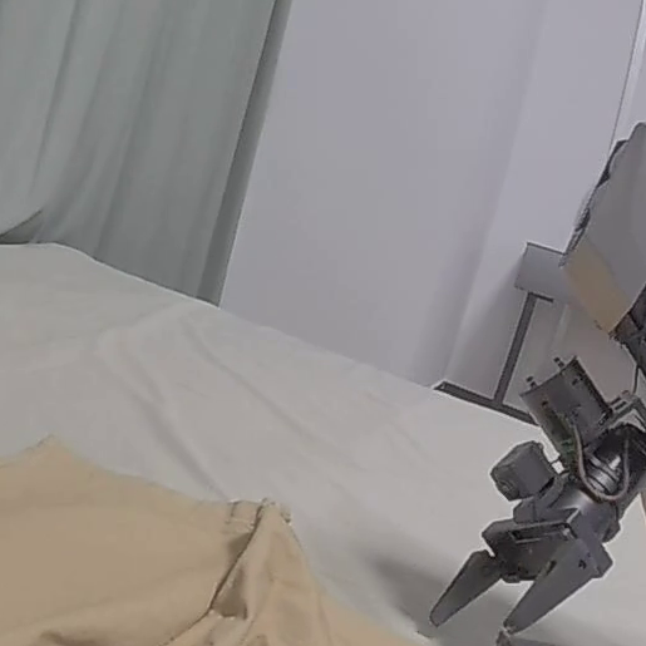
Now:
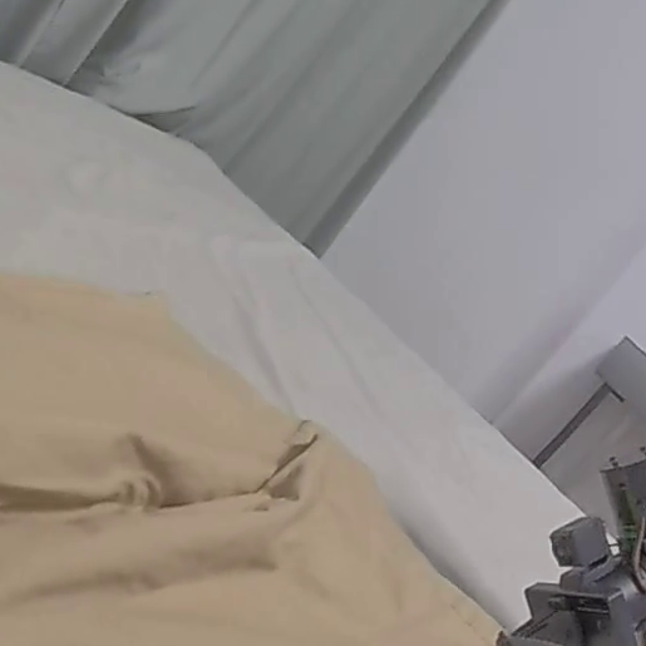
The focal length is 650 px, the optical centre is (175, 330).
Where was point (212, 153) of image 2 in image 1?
[77, 244]
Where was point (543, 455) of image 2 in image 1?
[504, 379]
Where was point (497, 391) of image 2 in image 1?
[436, 340]
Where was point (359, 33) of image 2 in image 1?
[167, 76]
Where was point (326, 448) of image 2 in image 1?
[265, 531]
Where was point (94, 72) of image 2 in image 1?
out of view
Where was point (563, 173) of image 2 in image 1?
[408, 122]
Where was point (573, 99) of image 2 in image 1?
[389, 52]
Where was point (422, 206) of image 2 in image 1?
[292, 207]
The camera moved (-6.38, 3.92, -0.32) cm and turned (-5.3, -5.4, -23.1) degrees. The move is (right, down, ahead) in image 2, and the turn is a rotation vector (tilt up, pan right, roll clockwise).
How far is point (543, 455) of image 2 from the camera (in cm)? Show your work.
Same point in image 1: (504, 379)
Lens distortion: too large to triangulate
Depth ~ 229.6 cm
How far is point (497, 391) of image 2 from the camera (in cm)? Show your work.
Same point in image 1: (436, 340)
Lens distortion: too large to triangulate
Depth ~ 219.8 cm
